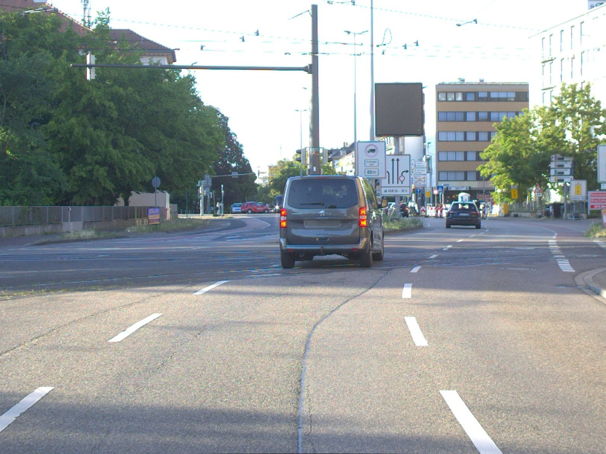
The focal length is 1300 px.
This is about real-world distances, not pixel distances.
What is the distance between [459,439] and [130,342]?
214 inches

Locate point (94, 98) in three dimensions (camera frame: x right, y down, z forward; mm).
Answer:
(-11242, -6890, 69969)

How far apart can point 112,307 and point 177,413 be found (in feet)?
25.2

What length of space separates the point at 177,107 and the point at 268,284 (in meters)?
53.4

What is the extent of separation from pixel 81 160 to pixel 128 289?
5288 cm

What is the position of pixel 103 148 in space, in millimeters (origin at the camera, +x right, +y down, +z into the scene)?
(-10683, -4201, 69352)

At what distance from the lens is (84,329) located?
542 inches

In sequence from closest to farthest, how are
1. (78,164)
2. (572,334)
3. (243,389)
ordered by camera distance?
(243,389) < (572,334) < (78,164)

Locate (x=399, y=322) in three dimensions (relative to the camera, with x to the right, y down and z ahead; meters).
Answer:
(1.10, 1.08, 14.83)

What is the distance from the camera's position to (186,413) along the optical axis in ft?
29.2

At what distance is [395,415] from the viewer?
879 cm

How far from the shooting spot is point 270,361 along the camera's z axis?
11.5 metres

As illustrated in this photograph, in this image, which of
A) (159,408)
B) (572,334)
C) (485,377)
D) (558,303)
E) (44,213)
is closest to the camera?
(159,408)

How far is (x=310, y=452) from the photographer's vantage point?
7526 millimetres

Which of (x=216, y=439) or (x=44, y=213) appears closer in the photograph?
(x=216, y=439)

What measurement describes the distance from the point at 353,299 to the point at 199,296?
213 centimetres

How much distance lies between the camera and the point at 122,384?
994 centimetres

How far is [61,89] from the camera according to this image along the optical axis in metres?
61.3

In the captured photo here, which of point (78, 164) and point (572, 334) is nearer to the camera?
point (572, 334)

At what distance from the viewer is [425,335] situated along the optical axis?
1349 cm

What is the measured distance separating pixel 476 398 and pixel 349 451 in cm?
232

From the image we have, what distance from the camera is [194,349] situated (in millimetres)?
12149

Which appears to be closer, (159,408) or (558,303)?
(159,408)
